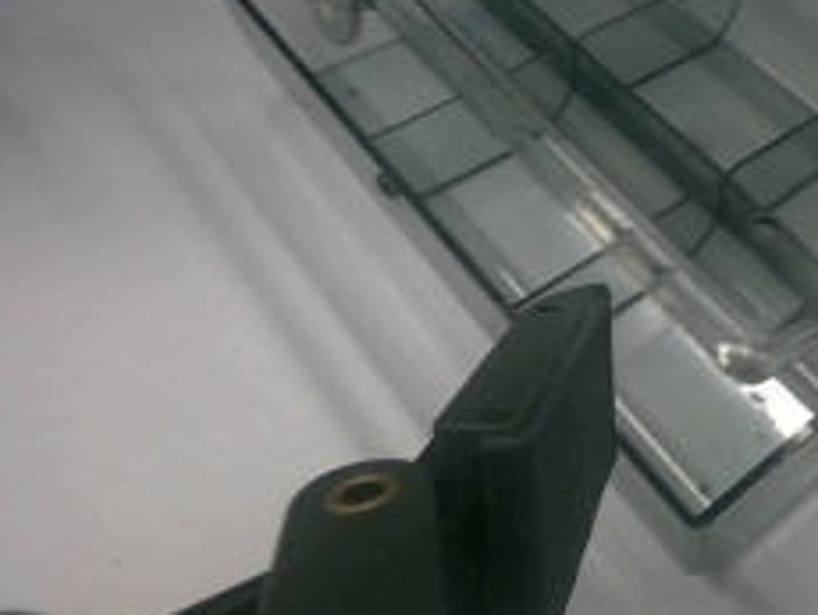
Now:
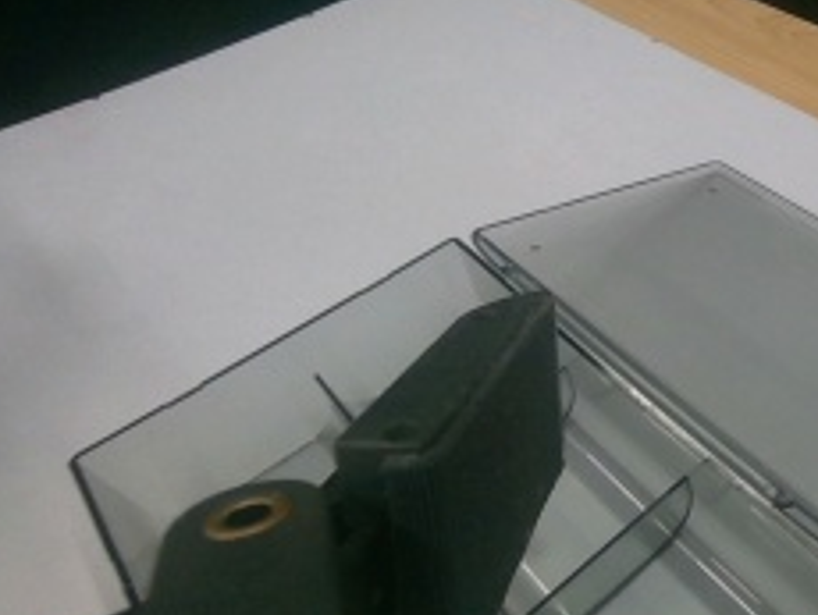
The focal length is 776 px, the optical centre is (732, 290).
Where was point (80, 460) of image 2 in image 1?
out of view
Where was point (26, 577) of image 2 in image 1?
[113, 111]
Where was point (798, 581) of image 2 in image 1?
out of view
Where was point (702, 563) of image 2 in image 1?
out of view
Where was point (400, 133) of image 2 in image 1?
out of view
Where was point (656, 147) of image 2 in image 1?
out of view
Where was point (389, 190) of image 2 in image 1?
out of view
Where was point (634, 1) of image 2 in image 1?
out of view
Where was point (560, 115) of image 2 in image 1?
out of view
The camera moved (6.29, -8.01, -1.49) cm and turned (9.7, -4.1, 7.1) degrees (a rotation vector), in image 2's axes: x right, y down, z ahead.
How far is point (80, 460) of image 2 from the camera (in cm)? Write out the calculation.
Same point in image 1: out of view, so can't triangulate
Depth by eye ≈ 21.0 cm
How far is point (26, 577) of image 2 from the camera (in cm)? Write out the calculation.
Same point in image 1: (113, 111)
Lens distortion: small
With the camera's turn undone = (113, 111) rotated by (-9.7, 4.1, -7.1) degrees = (199, 320)
Parallax in y = 320 − 577 = -257 px
Pixels from centre = 320 − 290 = 30 px
Depth = (focal length × move down − pixels from centre × move ahead) ÷ parallax = (776 × (-8.01) − 30 × (-1.49)) ÷ (-257) = (-6215.76 − (-44.7)) ÷ (-257) = -6171.06 ÷ (-257) = 24.0 cm
